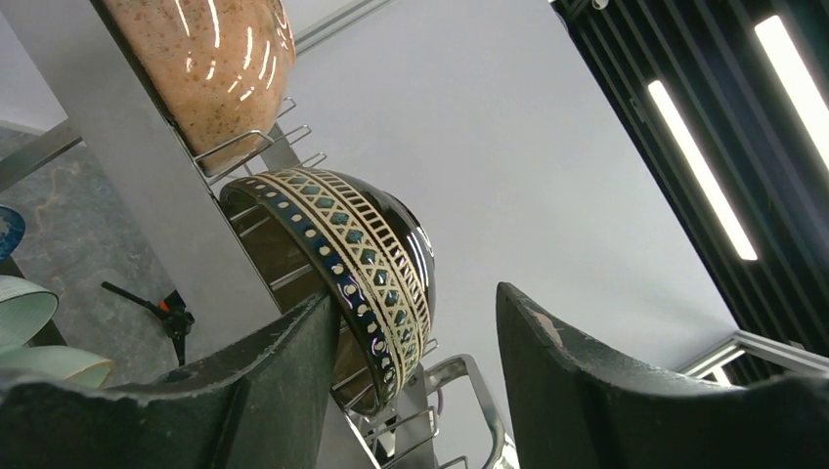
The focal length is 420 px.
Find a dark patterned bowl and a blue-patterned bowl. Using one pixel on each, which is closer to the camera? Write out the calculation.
Dark patterned bowl: pixel (332, 236), depth: about 13.7 cm
Blue-patterned bowl: pixel (13, 225), depth: about 37.4 cm
Depths: 13.7 < 37.4
Closer to the camera: dark patterned bowl
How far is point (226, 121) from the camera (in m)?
0.173
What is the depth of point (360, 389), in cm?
15.7
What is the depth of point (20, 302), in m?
0.337
